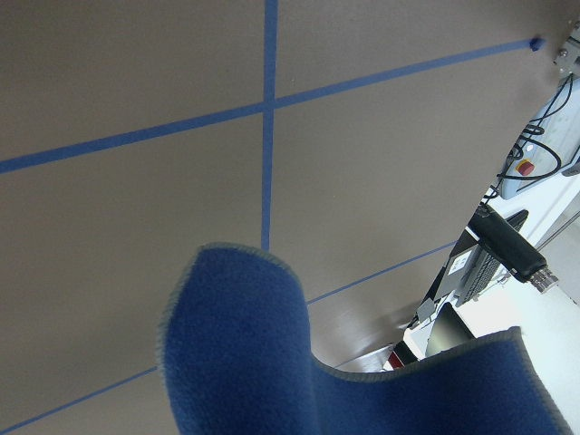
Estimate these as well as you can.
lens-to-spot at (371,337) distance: 39in
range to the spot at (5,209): 12in
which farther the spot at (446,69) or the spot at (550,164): the spot at (550,164)
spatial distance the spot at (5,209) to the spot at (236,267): 10in
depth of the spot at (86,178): 13in
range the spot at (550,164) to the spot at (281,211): 29in
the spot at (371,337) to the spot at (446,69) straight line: 28in
